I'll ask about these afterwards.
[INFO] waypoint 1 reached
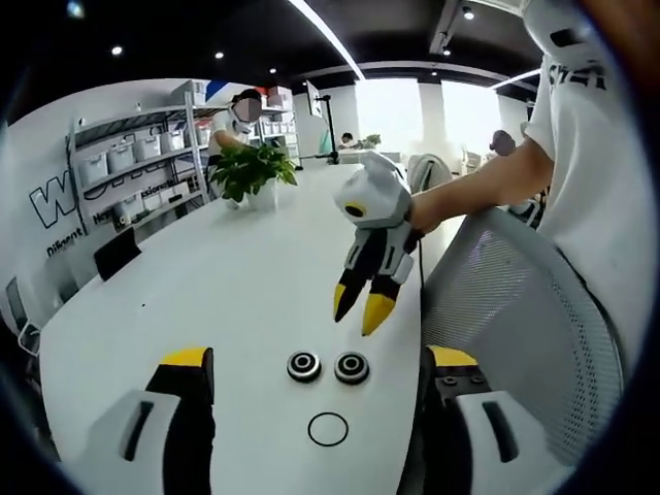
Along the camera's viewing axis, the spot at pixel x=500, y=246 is 22 cm out.
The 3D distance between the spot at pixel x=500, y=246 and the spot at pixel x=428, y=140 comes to 584 cm.
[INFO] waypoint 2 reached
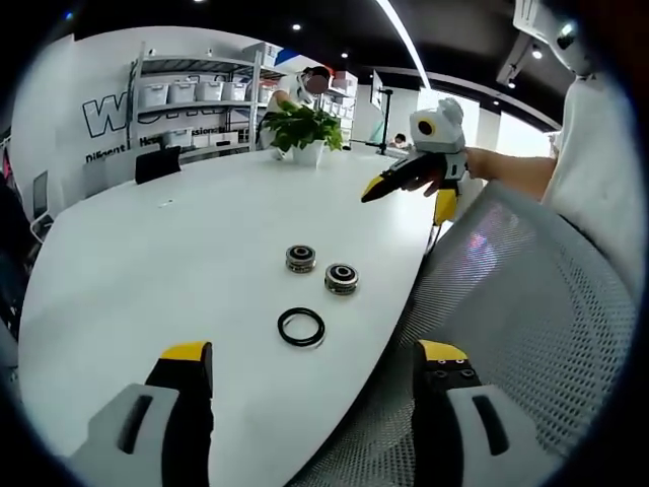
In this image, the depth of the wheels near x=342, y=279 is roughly 25 cm.
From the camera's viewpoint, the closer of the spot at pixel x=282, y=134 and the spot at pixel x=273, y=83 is the spot at pixel x=282, y=134.
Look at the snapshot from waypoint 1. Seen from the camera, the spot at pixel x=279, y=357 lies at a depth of 27 cm.
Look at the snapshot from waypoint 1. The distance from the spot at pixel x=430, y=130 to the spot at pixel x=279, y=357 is 606 cm.
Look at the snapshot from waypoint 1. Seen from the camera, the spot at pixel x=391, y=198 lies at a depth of 23 cm.
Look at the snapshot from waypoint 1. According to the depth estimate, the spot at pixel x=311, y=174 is 156 cm from the camera.
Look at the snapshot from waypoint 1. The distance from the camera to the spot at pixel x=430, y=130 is 455 cm.
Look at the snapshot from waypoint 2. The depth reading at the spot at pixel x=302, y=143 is 86 cm.
